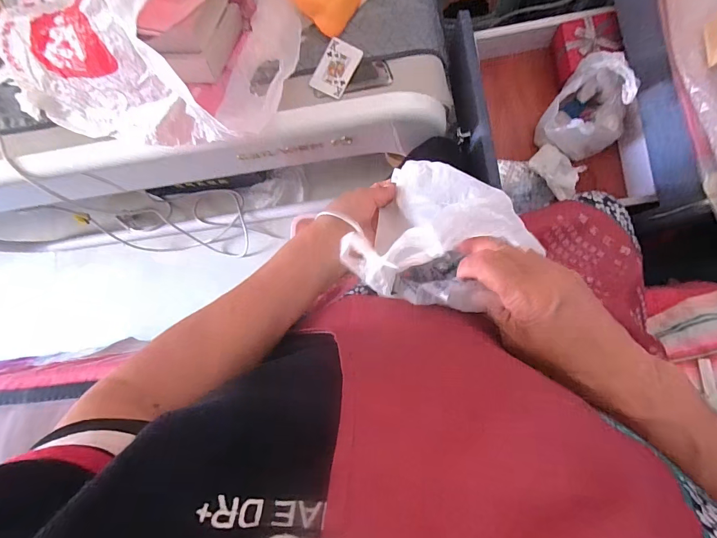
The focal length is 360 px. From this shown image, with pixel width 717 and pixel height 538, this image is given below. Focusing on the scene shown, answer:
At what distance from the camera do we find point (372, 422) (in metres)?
0.149

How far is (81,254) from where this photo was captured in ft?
3.493

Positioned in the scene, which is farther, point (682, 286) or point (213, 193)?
point (213, 193)

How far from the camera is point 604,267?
1.423ft

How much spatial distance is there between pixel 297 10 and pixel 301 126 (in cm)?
18.5

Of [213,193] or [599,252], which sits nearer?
[599,252]

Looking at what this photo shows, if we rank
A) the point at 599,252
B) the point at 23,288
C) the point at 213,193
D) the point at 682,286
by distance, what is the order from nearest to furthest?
the point at 599,252
the point at 682,286
the point at 213,193
the point at 23,288

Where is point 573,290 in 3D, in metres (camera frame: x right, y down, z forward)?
(0.133, 0.013, 0.225)

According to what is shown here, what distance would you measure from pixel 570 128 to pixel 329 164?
0.589 m

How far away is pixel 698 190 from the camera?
49.0cm

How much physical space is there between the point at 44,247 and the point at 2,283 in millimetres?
303

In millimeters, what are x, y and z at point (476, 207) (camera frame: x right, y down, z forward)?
(95, -49, 294)

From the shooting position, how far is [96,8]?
0.354 m

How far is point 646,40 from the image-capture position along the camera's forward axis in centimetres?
54.3

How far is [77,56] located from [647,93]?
0.775m

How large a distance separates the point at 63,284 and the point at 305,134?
101.6cm

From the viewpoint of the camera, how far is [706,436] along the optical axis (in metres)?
0.206

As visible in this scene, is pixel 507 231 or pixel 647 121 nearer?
pixel 507 231

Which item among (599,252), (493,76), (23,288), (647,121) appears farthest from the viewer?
(23,288)

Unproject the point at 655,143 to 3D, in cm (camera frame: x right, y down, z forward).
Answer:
(46.1, -19.5, 56.6)

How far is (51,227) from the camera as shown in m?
1.005

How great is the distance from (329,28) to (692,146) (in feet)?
1.787

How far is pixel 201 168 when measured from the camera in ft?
2.459
